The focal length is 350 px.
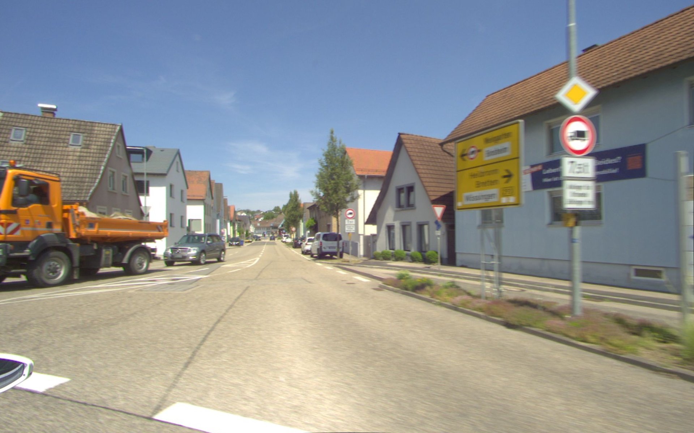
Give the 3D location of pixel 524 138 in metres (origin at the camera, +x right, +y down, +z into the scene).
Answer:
(3.09, -1.42, 6.19)

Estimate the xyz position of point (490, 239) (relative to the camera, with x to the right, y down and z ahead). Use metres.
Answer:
(6.52, 0.73, 16.17)

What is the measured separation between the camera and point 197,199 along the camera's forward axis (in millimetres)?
50255

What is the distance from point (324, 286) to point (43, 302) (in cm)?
637

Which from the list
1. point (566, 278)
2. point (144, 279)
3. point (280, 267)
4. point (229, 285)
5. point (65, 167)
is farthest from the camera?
point (65, 167)

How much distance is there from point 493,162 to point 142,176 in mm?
31846

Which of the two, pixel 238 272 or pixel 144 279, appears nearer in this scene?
pixel 144 279

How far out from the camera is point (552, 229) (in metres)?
13.5

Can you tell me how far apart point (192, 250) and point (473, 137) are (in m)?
14.8

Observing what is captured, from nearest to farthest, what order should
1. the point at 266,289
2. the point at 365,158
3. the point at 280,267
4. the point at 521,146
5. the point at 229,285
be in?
the point at 521,146 → the point at 266,289 → the point at 229,285 → the point at 280,267 → the point at 365,158

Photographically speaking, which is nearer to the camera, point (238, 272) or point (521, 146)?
point (521, 146)

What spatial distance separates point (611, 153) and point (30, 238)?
17093mm

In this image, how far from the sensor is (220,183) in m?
75.2

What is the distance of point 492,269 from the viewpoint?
16079 mm

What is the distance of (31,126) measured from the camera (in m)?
20.9

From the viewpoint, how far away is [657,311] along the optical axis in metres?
8.80

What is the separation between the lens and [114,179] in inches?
899

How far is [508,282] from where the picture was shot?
512 inches

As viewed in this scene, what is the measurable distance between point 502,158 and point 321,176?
57.2 ft

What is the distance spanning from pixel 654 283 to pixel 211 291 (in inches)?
502

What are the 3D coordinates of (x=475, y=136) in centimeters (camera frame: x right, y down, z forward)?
(266, -171, 734)

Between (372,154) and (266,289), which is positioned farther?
(372,154)

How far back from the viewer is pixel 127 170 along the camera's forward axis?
24.5 meters
